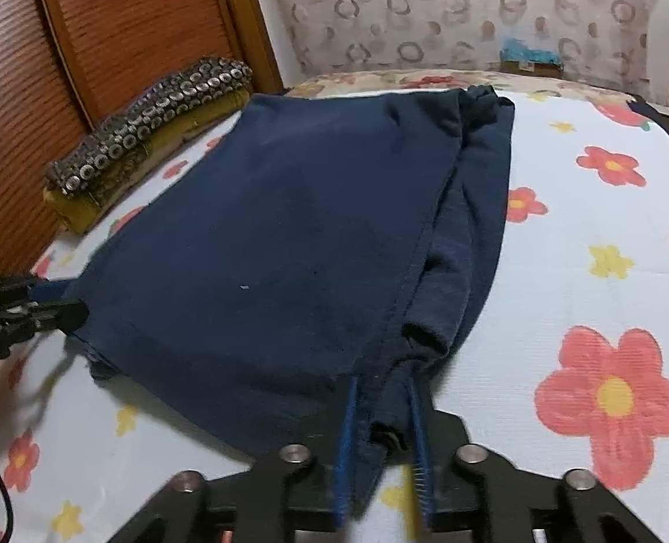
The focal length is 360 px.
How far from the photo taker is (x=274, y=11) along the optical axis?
1784 mm

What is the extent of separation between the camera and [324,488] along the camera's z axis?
7.1 cm

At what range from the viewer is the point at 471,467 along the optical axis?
6.9 centimetres

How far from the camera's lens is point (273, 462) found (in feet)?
0.25

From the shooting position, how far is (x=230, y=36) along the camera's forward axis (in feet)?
3.73

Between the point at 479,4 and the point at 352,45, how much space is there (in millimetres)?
755

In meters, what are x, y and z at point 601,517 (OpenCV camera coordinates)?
(0.054, 0.052, 0.047)

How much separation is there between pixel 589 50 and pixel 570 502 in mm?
2053

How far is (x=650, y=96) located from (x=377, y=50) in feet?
5.06

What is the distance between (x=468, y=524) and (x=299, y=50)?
2.37 meters

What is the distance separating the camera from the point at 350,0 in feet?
5.25

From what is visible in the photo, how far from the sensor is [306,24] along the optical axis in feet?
5.89

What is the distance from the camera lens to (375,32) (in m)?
1.70

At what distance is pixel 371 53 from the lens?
1798 millimetres

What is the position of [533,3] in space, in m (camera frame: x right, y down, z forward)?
(0.908, -1.363, 1.214)

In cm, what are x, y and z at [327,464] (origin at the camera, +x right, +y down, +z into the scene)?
(-0.3, 4.6, 7.9)

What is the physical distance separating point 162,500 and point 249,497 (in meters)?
0.02

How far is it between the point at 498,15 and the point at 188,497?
6.708ft
